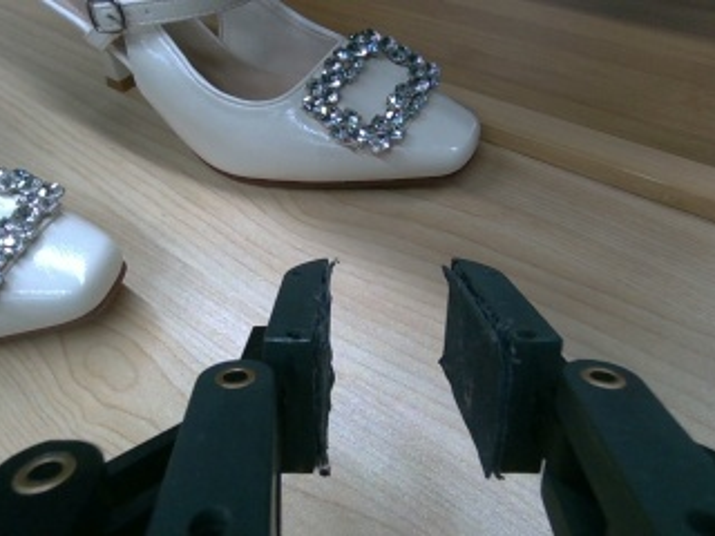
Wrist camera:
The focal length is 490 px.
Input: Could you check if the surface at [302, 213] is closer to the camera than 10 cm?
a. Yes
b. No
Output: b
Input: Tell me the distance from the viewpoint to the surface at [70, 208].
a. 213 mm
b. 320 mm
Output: a
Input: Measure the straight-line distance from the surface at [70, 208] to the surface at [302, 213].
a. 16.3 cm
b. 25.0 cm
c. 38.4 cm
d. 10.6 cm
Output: d
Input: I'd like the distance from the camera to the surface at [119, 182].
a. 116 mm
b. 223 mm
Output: b
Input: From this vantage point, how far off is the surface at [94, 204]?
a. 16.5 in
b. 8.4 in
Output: b
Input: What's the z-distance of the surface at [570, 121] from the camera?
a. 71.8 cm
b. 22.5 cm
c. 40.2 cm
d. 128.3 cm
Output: b
